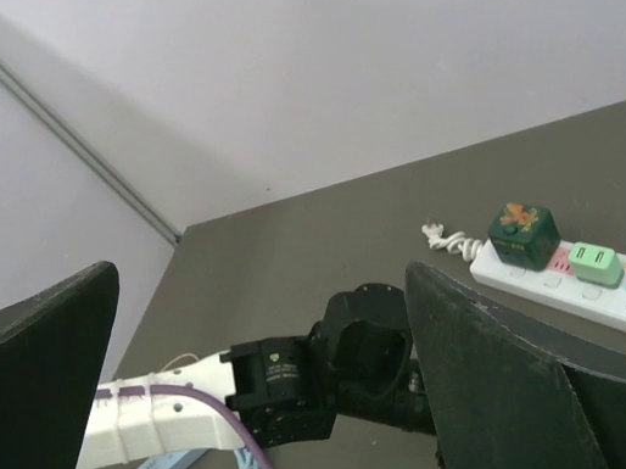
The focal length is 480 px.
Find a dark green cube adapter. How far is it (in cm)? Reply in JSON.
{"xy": [523, 233], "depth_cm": 54.4}
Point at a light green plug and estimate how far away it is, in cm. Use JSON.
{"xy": [596, 263], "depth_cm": 48.6}
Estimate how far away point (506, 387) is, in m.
0.086
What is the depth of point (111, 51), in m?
0.894
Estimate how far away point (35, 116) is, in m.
1.029
